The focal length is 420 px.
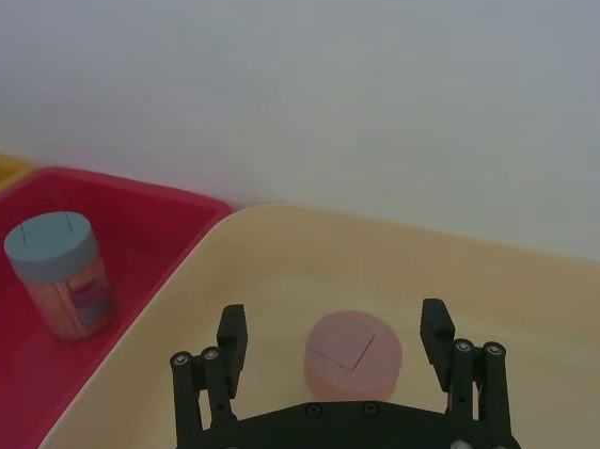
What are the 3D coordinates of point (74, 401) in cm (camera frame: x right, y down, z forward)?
(-9.9, 7.8, 18.7)

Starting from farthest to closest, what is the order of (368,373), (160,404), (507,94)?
1. (160,404)
2. (507,94)
3. (368,373)

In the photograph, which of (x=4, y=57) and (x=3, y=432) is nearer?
(x=3, y=432)

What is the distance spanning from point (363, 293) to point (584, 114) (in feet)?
0.630

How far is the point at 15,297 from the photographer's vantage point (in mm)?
333

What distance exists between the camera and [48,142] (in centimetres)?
37.1

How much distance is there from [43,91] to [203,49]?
6.32 inches

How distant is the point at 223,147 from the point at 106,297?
0.136 metres

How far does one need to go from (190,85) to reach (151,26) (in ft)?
0.141

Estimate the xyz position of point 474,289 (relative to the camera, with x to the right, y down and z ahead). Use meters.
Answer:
(0.123, 0.046, 0.291)

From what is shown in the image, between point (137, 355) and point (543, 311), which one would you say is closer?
point (137, 355)

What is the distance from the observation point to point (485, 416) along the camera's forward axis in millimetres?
120

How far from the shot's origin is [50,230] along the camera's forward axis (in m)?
0.273

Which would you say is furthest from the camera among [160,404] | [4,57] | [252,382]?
[4,57]

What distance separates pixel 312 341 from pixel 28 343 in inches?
8.70

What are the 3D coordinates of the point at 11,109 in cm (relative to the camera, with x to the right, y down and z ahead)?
(-24.5, -9.8, 36.1)

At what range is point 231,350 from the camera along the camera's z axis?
15.5cm

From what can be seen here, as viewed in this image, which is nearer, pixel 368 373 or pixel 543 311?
pixel 368 373

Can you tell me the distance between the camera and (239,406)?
0.270 metres

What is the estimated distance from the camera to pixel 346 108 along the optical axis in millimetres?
256

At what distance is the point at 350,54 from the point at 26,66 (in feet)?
0.859

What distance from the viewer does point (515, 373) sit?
0.271 m

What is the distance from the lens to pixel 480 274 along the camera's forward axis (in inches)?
11.12
